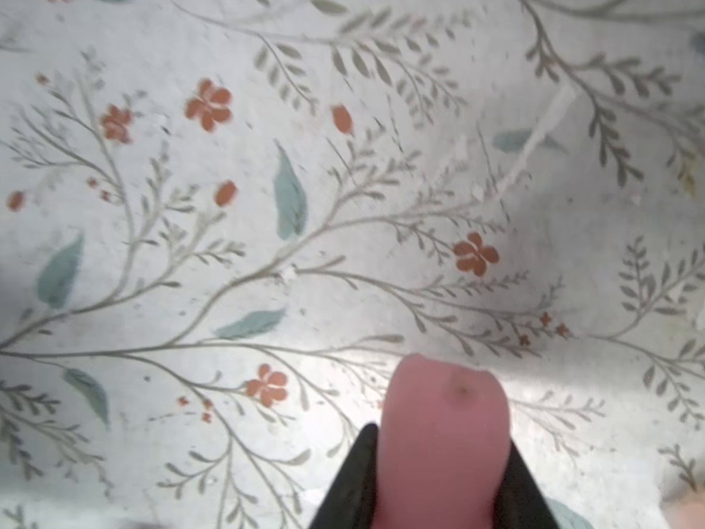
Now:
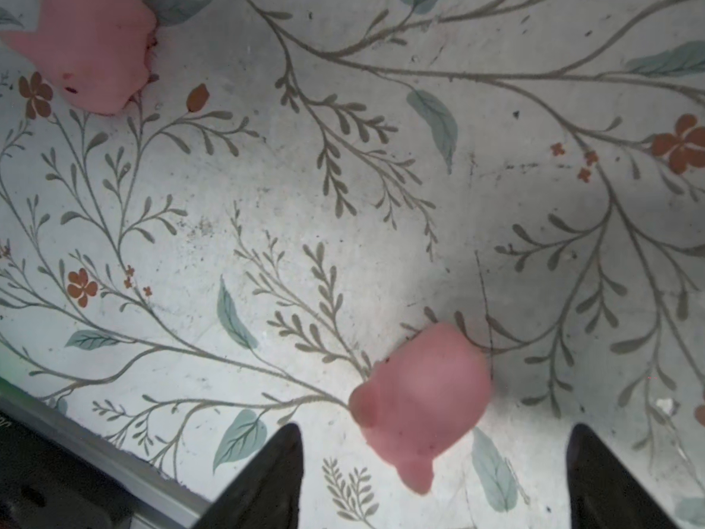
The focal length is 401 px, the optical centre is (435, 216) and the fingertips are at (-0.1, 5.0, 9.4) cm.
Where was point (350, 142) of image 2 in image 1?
[25, 417]
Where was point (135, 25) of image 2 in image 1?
out of view
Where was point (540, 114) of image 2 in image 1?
[164, 376]
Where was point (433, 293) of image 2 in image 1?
out of view
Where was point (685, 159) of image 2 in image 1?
[270, 396]
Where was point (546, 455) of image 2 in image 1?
out of view
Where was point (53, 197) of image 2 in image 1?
out of view
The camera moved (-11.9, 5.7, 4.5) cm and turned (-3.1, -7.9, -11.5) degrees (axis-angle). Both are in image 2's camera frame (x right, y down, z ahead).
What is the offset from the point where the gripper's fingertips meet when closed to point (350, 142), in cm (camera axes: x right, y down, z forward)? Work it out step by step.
In image 1: (25, 417)
Lens distortion: small
With the camera's turn undone = (25, 417) rotated by (3.1, 7.9, 11.5) degrees = (106, 301)
Disparity in x = 106 - 350 = -244 px
Pixels from centre = 106 - 435 = -329 px
Depth = (focal length * move right - pixels from centre * move ahead) / disparity = (401 * (-11.9) - (-329) * 4.5) / (-244) = (-4771.9 - (-1480.5)) / (-244) = -3291.4 / (-244) = 13.5 cm
Right of the camera = (x - centre x) * depth / focal length = (350 - 435) * 13.5 / 401 = -2.9 cm
Down from the camera = (y - centre y) * depth / focal length = (142 - 216) * 13.5 / 401 = -2.5 cm
From the fingertips = (right, down, depth) - fingertips = (-2.9, -2.5, 13.5) - (-0.1, 5.0, 9.4) = (-2.8, -7.5, 4.1) cm
Is that point where the fingertips would close? no
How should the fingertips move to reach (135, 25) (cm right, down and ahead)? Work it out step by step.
In image 1: out of view, so can't triangulate
Depth by eye ~ 14.0 cm
Right of the camera ~ -10.5 cm
Down from the camera ~ -6.3 cm
From the fingertips = (right, down, depth) - fingertips = (-10.5, -6.3, 14.0) - (-0.1, 5.0, 9.4) = (-10.4, -11.3, 4.6) cm
Is that point where the fingertips would close? no
